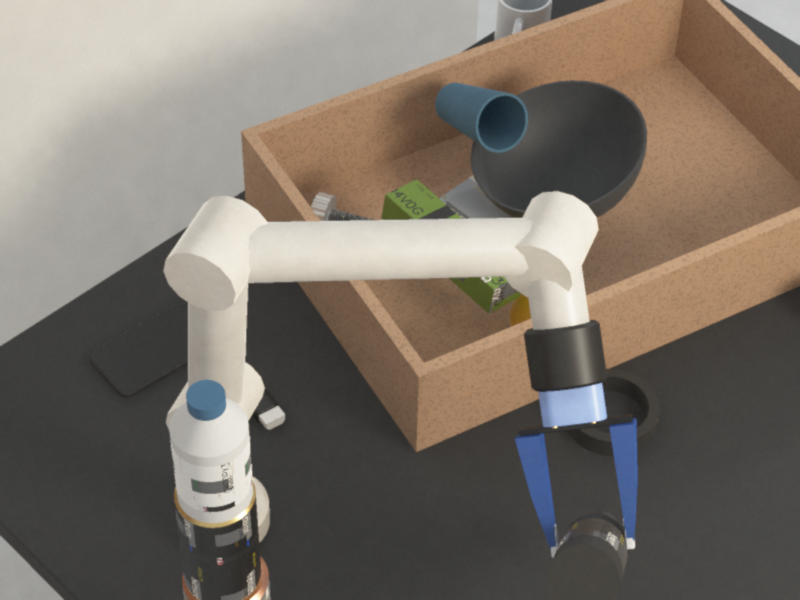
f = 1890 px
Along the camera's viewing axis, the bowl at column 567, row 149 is 2.16 meters out.
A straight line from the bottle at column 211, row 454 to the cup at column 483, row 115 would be 0.80 meters long.
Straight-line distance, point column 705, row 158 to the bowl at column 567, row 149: 0.18 meters.
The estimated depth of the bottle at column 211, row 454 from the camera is 1.44 meters.
